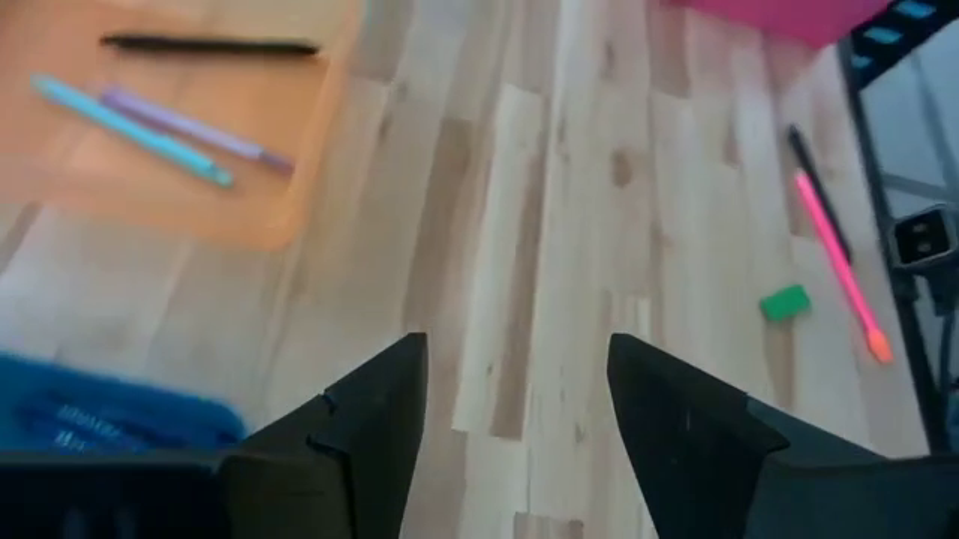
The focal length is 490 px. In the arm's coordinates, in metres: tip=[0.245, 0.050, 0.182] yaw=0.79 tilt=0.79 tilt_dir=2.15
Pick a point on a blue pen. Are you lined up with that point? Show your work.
Blue pen: pixel (57, 92)
Going straight down, the gripper lands at: (432, 439)
Error right in the picture ≈ -0.256 m
Error up in the picture ≈ 0.208 m
Picture right, in the arm's axes = (cos(yaw), sin(yaw)) = (cos(0.79), sin(0.79)) = (0.704, 0.710)
Picture up, in the arm's axes = (-sin(yaw), cos(yaw)) = (-0.710, 0.704)
Move = error right × picture right + error up × picture up = -0.256 × (0.704, 0.710) + 0.208 × (-0.710, 0.704) = (-0.328, -0.035) m
Goal = tip + move = (0.245, 0.050) + (-0.328, -0.035) = (-0.083, 0.015) m
Distance to move = √((-0.328)² + (-0.035)²) = 0.330 m
Lined up (within 0.02 m)? 0.330 ≥ 0.02, so no
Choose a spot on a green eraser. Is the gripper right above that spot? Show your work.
Green eraser: pixel (784, 306)
Going straight down, the gripper lands at: (432, 439)
Error right in the picture ≈ 0.273 m
Error up in the picture ≈ 0.103 m
Picture right, in the arm's axes = (cos(yaw), sin(yaw)) = (cos(0.79), sin(0.79)) = (0.704, 0.710)
Picture up, in the arm's axes = (-sin(yaw), cos(yaw)) = (-0.710, 0.704)
Move = error right × picture right + error up × picture up = 0.273 × (0.704, 0.710) + 0.103 × (-0.710, 0.704) = (0.119, 0.266) m
Goal = tip + move = (0.245, 0.050) + (0.119, 0.266) = (0.364, 0.316) m
Distance to move = √(0.119² + 0.266²) = 0.291 m
Lined up (within 0.02 m)? 0.291 ≥ 0.02, so no
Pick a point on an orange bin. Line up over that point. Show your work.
Orange bin: pixel (264, 98)
Going straight down, the gripper lands at: (432, 439)
Error right in the picture ≈ -0.133 m
Error up in the picture ≈ 0.233 m
Picture right, in the arm's axes = (cos(yaw), sin(yaw)) = (cos(0.79), sin(0.79)) = (0.704, 0.710)
Picture up, in the arm's axes = (-sin(yaw), cos(yaw)) = (-0.710, 0.704)
Move = error right × picture right + error up × picture up = -0.133 × (0.704, 0.710) + 0.233 × (-0.710, 0.704) = (-0.259, 0.070) m
Goal = tip + move = (0.245, 0.050) + (-0.259, 0.070) = (-0.014, 0.120) m
Distance to move = √((-0.259)² + 0.070²) = 0.268 m
Lined up before the move (within 0.02 m)? 0.268 ≥ 0.02, so no
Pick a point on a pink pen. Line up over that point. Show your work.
Pink pen: pixel (877, 339)
Going straight down, the gripper lands at: (432, 439)
Error right in the picture ≈ 0.353 m
Error up in the picture ≈ 0.081 m
Picture right, in the arm's axes = (cos(yaw), sin(yaw)) = (cos(0.79), sin(0.79)) = (0.704, 0.710)
Picture up, in the arm's axes = (-sin(yaw), cos(yaw)) = (-0.710, 0.704)
Move = error right × picture right + error up × picture up = 0.353 × (0.704, 0.710) + 0.081 × (-0.710, 0.704) = (0.191, 0.308) m
Goal = tip + move = (0.245, 0.050) + (0.191, 0.308) = (0.436, 0.358) m
Distance to move = √(0.191² + 0.308²) = 0.362 m
Lined up before the move (within 0.02 m)? 0.362 ≥ 0.02, so no
